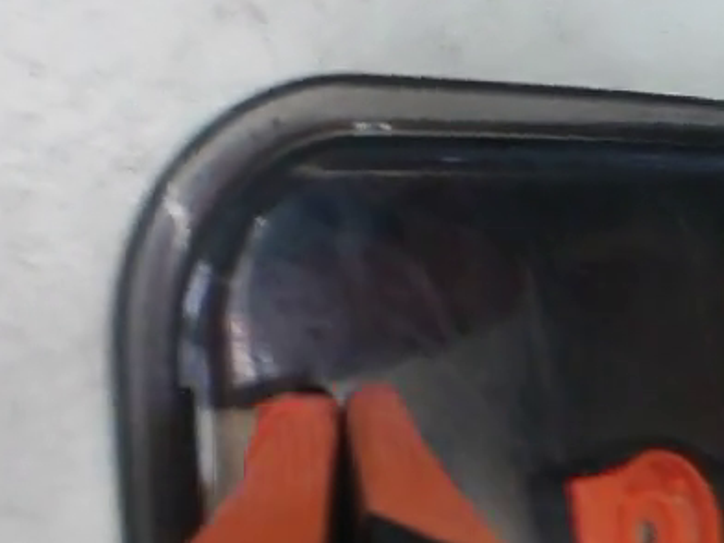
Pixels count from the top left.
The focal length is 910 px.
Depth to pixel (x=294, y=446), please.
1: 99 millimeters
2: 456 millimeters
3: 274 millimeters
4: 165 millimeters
1: 99 millimeters
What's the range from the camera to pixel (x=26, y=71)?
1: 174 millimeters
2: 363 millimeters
1: 174 millimeters
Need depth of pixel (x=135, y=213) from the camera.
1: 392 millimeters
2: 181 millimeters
2: 181 millimeters
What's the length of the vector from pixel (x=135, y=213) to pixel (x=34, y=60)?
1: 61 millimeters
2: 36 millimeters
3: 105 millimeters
2: 36 millimeters
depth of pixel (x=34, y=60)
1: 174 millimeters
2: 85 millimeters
1: 174 millimeters
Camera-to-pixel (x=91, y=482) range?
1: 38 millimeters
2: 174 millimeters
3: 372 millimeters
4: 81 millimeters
2: 174 millimeters
